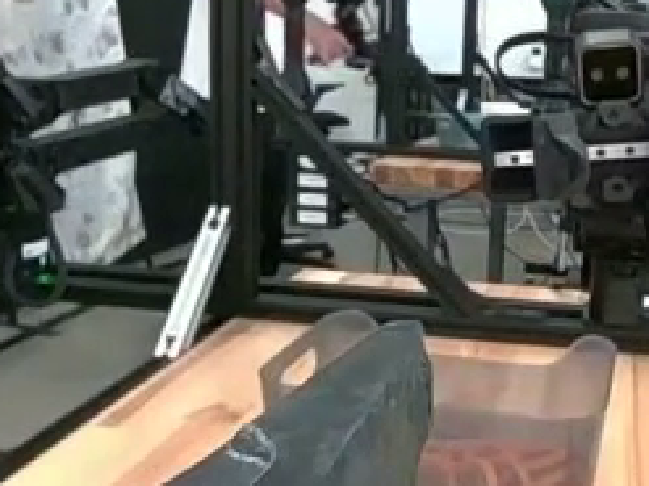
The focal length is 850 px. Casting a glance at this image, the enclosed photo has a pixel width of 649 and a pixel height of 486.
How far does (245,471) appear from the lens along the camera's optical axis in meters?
0.070

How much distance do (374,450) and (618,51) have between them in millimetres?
545

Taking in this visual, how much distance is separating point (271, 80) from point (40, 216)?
29.4cm

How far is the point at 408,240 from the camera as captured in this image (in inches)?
30.78

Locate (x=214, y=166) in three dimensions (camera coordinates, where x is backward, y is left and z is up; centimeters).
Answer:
(-82.2, 9.6, 7.1)

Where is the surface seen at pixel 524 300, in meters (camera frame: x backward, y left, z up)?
(-0.823, -0.196, -0.057)

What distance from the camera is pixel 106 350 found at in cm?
84.0

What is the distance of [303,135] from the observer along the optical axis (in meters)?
0.793

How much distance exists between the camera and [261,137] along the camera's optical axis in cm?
81.8

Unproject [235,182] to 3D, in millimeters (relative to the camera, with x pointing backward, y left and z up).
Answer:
(-818, 77, 56)

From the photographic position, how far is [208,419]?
24.74 inches

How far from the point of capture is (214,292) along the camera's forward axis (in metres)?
0.832

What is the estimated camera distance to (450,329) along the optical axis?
2.560ft

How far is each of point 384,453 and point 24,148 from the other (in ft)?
2.896

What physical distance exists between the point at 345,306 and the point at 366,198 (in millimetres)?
113

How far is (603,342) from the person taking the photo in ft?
1.739
